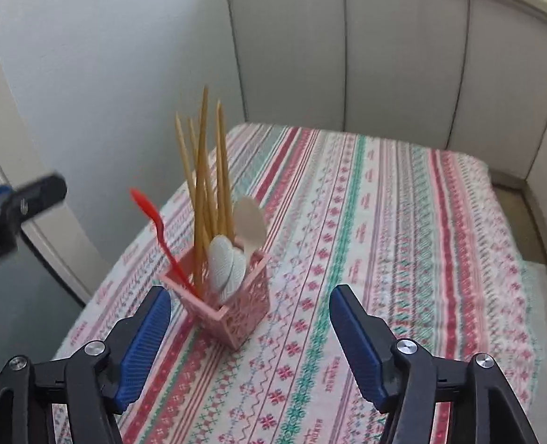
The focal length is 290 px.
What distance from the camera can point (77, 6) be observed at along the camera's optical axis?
1.093 ft

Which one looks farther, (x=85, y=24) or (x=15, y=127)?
(x=85, y=24)

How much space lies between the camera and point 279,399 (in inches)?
10.14

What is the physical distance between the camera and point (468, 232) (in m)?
0.392

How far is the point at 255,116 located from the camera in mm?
1119

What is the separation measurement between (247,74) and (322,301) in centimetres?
93.6

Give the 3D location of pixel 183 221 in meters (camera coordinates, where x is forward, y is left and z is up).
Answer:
(0.451, 0.144, 0.000)

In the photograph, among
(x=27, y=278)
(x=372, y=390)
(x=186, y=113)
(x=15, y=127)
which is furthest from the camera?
(x=186, y=113)

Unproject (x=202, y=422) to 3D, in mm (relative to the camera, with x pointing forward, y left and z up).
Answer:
(239, 69, -207)

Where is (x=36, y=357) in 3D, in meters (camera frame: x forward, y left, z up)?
(0.314, 0.380, -0.227)

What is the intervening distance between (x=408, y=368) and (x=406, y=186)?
471 mm

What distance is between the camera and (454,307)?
0.306 m

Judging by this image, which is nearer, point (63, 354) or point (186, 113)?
point (63, 354)

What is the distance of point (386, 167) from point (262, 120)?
2.369 feet

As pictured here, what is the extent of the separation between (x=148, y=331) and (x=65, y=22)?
57.3 cm

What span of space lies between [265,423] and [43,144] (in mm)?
542

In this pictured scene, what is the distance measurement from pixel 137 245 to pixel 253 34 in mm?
847

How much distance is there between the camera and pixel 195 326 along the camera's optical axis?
321 millimetres

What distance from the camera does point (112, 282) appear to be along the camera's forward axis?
0.361 metres

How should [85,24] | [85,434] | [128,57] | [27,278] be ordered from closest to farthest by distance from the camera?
[85,434] → [27,278] → [85,24] → [128,57]

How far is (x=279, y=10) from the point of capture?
772 mm

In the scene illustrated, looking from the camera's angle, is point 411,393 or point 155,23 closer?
point 411,393

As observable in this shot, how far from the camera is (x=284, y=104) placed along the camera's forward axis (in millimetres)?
1036
